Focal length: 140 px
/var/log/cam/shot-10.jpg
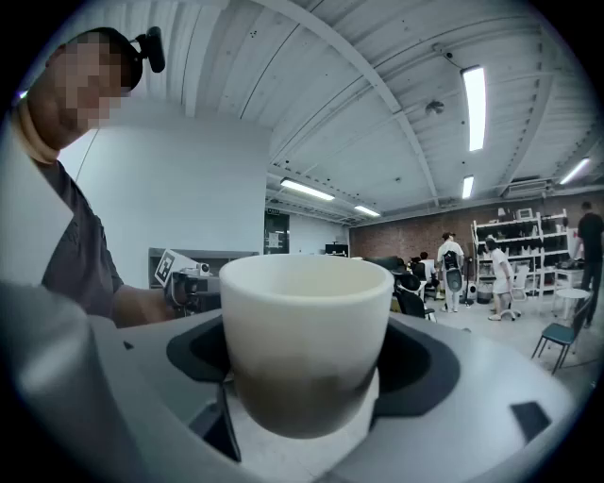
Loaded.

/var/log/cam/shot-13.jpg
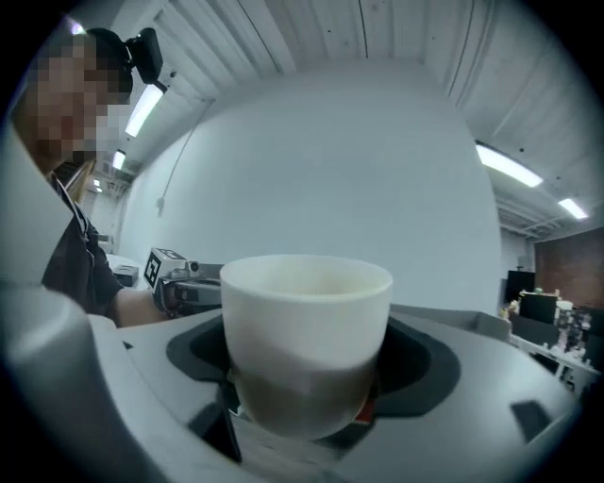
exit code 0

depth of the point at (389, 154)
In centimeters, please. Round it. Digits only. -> 47
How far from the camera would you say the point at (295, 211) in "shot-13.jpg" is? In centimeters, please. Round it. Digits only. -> 59
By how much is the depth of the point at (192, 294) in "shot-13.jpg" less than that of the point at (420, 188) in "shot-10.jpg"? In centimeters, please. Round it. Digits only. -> 276
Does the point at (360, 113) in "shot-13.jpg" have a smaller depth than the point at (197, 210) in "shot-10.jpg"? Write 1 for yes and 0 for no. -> 1
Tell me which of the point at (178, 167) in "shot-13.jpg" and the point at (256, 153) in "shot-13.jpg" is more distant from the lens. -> point at (178, 167) in "shot-13.jpg"
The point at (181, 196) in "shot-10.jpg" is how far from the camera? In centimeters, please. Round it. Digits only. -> 104
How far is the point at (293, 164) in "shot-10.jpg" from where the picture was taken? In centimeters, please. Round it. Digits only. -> 246
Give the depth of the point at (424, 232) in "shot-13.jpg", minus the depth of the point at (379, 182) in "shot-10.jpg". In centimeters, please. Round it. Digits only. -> -259
